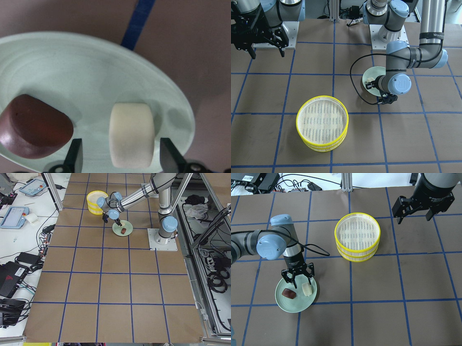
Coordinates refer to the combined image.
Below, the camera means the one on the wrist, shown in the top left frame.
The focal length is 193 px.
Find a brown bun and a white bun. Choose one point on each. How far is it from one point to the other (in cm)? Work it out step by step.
Brown bun: at (34, 127), depth ≈ 15.6 cm
White bun: at (131, 134), depth ≈ 14.7 cm
Offset in the image plane ≈ 7.8 cm
Depth offset = 15.6 - 14.7 = 0.9 cm
Distance = √(offset in the image plane² + depth offset²) = √(7.8² + 0.9²) = 7.9 cm
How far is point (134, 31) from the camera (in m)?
0.126
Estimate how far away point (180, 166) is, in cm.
11.2
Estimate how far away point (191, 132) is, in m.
0.147
